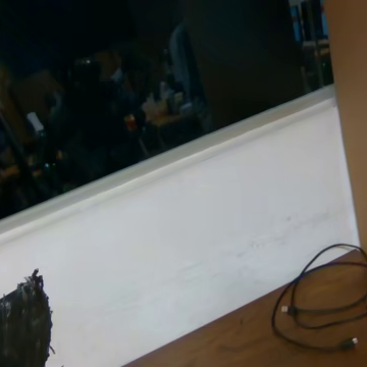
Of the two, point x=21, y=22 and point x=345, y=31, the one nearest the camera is point x=345, y=31.
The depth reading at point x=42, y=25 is 1044 millimeters.
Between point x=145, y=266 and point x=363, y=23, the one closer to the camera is point x=363, y=23.
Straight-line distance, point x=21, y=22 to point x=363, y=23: 977 millimeters.
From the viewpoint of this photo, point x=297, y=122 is 634 millimeters away.
